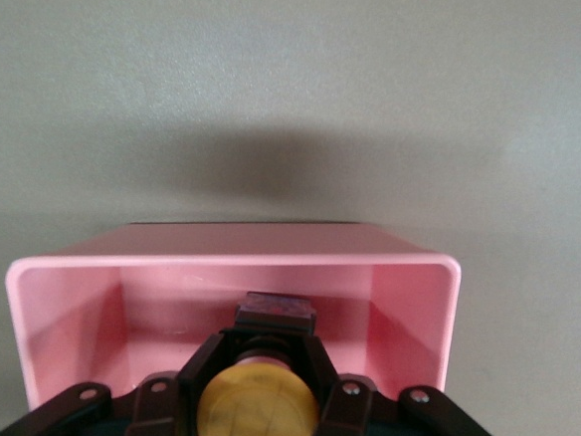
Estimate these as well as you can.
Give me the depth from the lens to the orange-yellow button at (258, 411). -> approximately 11.6 cm
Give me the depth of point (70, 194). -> approximately 17.9 cm
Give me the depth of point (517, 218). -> approximately 20.4 cm
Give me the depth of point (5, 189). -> approximately 17.6 cm
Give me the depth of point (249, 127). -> approximately 18.0 cm
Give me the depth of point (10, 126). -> approximately 17.0 cm
